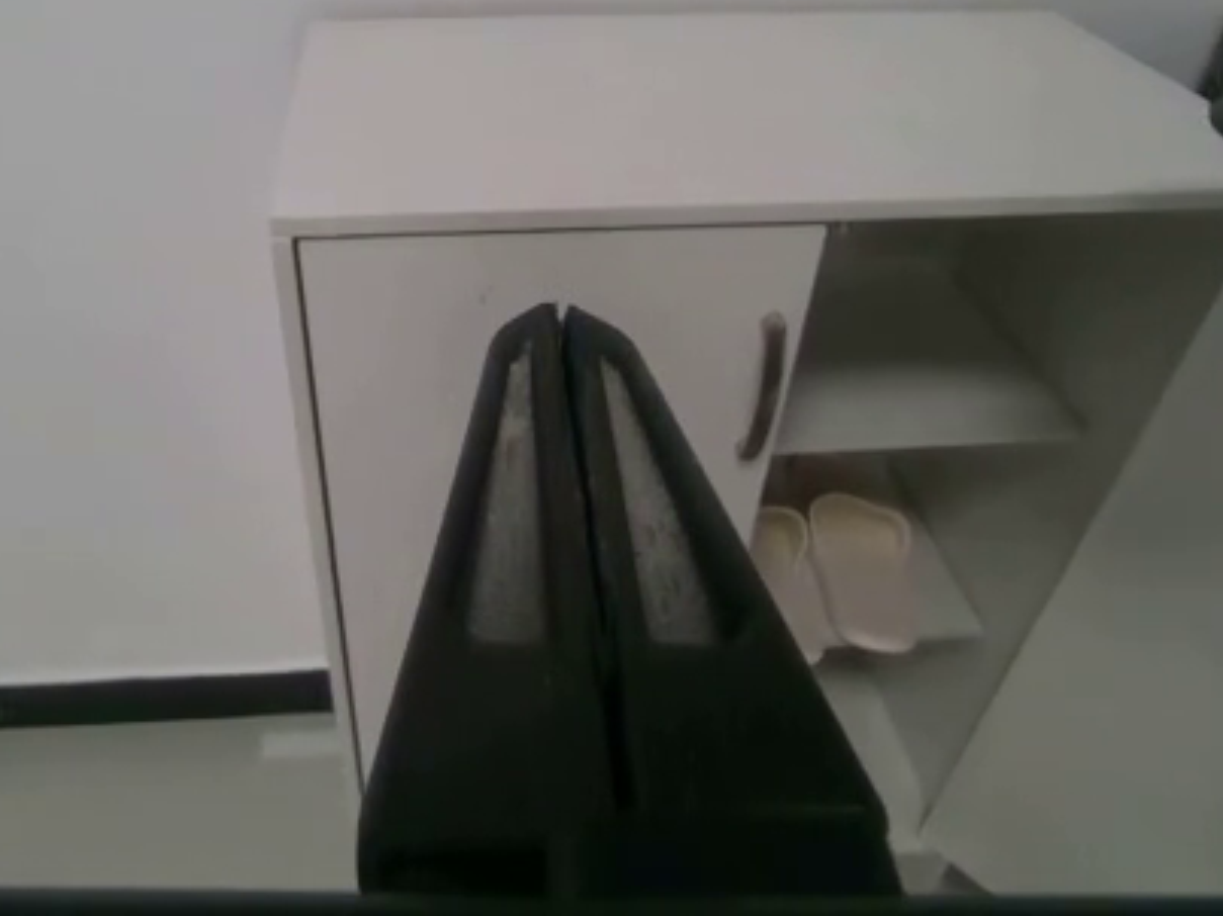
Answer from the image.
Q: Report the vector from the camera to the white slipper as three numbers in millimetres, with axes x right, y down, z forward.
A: (290, 114, 752)
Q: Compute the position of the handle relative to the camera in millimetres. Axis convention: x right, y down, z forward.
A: (130, -28, 436)
